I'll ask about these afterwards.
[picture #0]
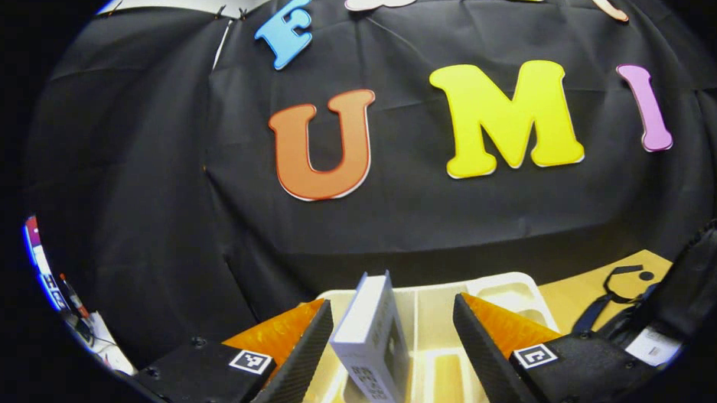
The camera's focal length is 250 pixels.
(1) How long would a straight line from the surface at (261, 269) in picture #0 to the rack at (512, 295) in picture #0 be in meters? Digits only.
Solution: 0.69
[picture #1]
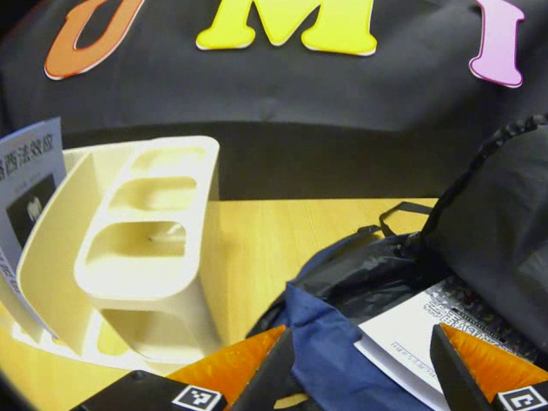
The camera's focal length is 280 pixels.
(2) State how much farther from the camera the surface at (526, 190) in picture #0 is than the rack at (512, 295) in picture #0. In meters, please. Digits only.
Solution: 0.17
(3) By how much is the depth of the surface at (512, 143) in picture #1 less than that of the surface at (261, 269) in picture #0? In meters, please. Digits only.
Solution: 0.55
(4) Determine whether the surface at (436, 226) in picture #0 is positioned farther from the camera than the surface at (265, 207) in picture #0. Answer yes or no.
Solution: No.
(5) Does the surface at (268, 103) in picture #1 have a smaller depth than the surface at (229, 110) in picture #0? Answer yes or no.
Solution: Yes.
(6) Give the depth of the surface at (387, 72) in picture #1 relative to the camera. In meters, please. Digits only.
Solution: 0.44
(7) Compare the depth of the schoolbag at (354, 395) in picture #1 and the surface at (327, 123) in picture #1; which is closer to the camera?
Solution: schoolbag at (354, 395) in picture #1
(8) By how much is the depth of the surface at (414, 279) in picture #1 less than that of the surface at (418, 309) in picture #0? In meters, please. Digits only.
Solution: 0.05
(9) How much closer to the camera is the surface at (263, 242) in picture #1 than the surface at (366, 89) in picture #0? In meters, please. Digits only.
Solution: 0.11
